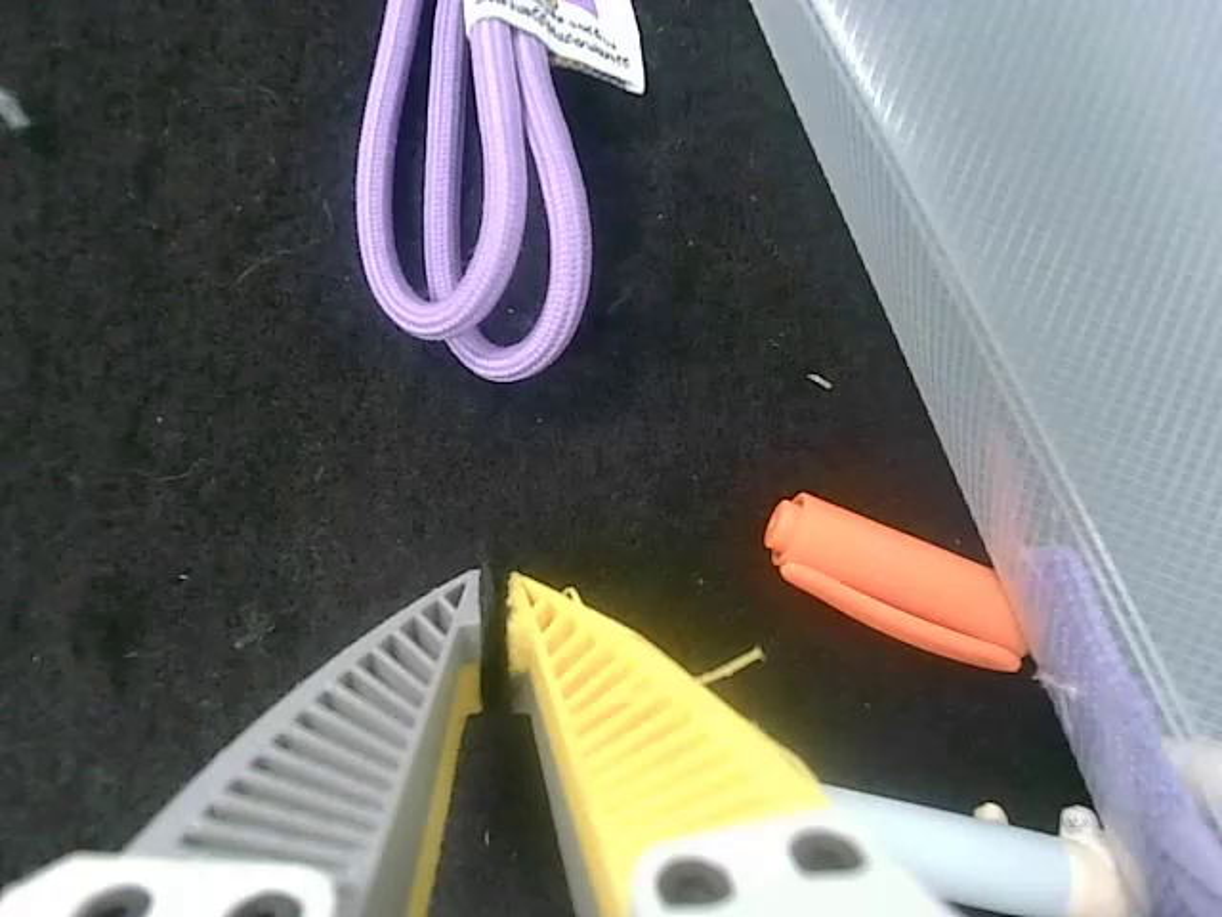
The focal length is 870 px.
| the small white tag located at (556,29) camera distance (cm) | 13.4 |
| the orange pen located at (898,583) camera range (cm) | 12.7 |
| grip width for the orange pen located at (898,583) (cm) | 1.5 |
